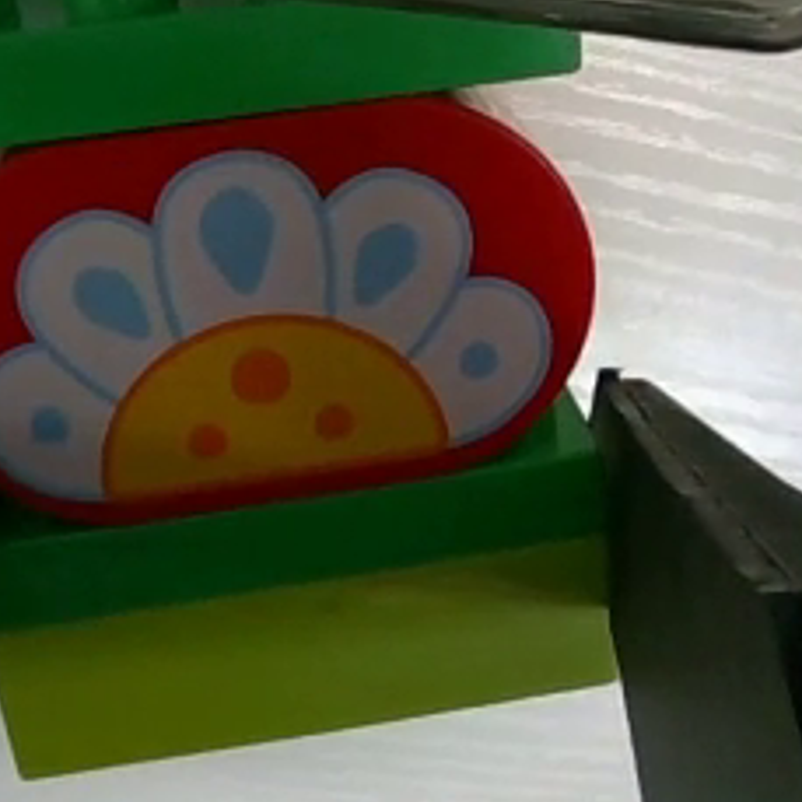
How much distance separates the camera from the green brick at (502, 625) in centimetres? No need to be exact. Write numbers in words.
Thirteen centimetres.
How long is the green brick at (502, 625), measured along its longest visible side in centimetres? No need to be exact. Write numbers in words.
Six centimetres.
